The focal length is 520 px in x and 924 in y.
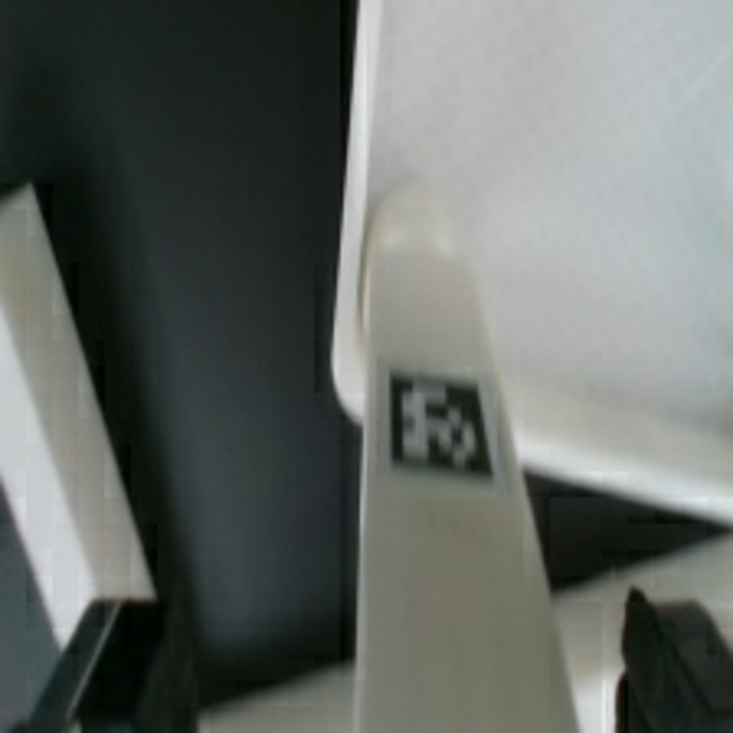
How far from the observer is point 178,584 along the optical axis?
0.24 metres

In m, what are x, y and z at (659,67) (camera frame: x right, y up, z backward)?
(0.098, 0.056, -0.176)

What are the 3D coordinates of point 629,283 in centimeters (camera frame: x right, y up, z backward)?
(9.7, 1.6, -19.5)

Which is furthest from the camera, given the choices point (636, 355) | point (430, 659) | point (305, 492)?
point (305, 492)

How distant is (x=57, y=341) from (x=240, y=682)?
120 millimetres

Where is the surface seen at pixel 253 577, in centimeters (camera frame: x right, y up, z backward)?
(-5.4, -5.6, -23.5)

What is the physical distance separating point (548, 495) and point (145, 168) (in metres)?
0.18

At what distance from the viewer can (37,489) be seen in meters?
0.19

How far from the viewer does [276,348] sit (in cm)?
20.7

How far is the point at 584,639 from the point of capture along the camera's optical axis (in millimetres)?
218

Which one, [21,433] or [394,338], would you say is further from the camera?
[21,433]

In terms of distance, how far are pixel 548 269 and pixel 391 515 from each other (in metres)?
0.12

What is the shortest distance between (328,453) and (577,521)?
108 millimetres

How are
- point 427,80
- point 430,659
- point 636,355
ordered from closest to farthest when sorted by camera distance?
point 430,659 < point 427,80 < point 636,355

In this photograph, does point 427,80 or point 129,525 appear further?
point 129,525

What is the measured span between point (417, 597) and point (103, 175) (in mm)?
161

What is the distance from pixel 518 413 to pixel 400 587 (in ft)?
0.40

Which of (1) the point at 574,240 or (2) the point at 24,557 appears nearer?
(1) the point at 574,240

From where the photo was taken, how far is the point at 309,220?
194 millimetres

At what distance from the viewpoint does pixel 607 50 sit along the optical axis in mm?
175

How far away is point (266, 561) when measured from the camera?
233 mm

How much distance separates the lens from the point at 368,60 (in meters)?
0.17

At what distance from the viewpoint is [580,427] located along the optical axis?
0.20 m
